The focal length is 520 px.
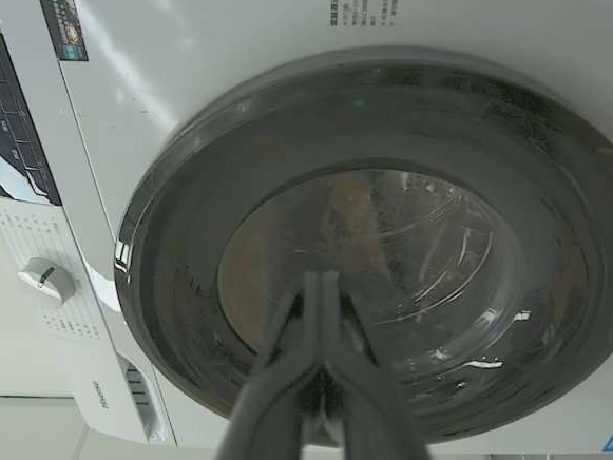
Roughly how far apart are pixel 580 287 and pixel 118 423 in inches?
22.70

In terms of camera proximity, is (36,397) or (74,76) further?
(36,397)

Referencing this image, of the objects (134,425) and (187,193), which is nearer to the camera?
(187,193)

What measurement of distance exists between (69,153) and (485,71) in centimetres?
33.4

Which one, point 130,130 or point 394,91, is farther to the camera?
point 130,130

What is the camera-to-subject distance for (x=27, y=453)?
1.518 metres

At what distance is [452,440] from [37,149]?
21.76 inches

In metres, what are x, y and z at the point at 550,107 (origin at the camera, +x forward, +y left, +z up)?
(0.358, -0.166, 0.084)

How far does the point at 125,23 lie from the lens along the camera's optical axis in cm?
37.7

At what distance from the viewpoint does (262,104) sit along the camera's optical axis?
0.359m

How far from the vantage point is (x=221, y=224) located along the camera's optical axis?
453 millimetres

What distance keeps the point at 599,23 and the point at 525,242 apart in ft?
0.600

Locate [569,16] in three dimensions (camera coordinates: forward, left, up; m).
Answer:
(0.365, -0.181, 0.148)

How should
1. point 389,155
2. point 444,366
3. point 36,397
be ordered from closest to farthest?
point 389,155 → point 444,366 → point 36,397

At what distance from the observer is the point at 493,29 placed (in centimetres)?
37.2

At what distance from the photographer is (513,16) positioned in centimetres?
36.6

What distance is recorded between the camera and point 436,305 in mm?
592

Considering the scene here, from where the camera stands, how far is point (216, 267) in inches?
19.57

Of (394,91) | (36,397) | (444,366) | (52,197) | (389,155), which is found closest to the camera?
(394,91)

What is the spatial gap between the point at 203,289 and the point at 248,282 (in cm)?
4.8

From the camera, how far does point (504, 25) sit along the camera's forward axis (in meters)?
0.370

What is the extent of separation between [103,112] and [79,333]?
0.285 m

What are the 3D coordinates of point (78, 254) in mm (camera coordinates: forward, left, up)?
(514, 225, -25)
